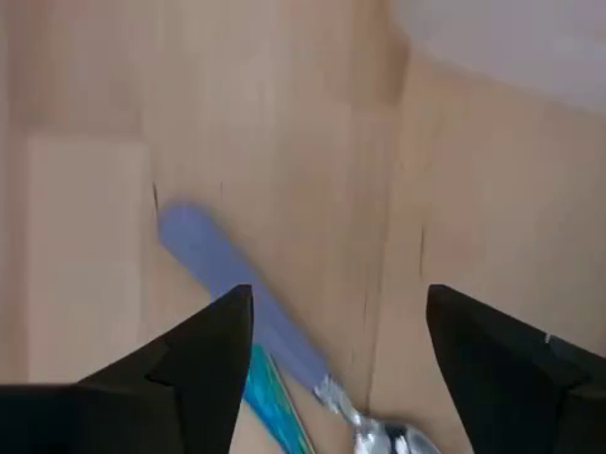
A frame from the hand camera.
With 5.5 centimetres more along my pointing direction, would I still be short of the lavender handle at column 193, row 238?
No
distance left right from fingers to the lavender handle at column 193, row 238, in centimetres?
5.1 centimetres to the left or so.
